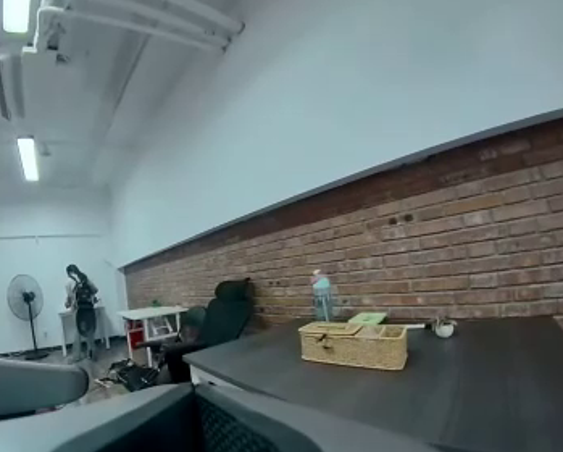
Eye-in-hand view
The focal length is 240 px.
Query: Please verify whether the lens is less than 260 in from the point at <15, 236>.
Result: yes
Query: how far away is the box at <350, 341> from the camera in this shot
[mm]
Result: about 670 mm
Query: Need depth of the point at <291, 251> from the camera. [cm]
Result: about 155.0 cm
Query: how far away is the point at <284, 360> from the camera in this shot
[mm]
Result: about 741 mm
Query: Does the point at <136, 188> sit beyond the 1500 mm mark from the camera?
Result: yes
